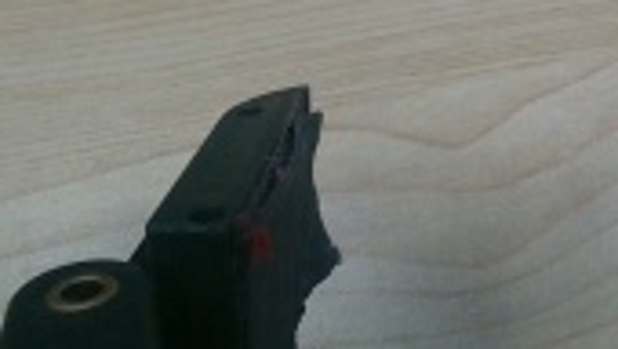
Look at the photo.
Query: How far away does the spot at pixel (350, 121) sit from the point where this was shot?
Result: approx. 157 mm
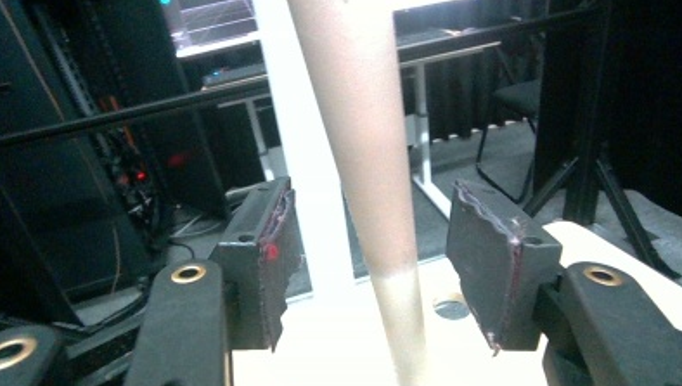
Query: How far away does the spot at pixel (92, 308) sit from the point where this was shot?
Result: approx. 1395 mm
